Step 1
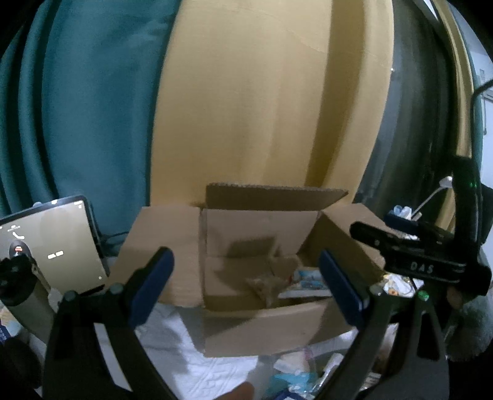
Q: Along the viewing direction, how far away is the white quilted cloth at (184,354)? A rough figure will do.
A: 19 cm
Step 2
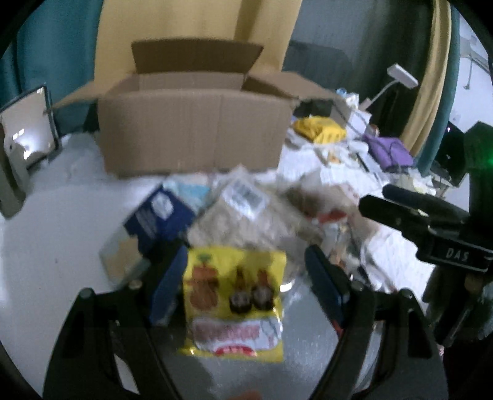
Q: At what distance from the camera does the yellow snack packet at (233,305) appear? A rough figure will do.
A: 12 cm
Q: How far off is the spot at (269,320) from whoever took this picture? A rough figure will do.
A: 12 cm
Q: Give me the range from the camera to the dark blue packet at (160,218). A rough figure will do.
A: 15 cm
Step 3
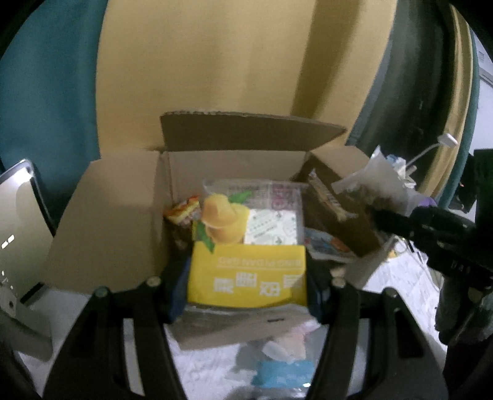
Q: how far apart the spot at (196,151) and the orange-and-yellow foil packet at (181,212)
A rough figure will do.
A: 11 cm
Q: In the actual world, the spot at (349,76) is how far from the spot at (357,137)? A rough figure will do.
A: 92 cm
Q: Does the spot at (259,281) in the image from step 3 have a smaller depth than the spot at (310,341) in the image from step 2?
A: yes
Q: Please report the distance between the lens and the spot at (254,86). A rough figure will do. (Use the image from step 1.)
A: 26 cm
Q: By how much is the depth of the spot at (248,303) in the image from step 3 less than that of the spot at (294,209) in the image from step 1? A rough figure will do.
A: 31 cm
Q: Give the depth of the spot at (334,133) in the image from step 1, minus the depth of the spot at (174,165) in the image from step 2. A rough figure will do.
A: 10 cm
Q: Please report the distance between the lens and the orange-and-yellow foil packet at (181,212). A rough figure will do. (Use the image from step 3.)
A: 23 cm
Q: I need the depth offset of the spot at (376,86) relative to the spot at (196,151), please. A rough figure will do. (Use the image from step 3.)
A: 46 cm
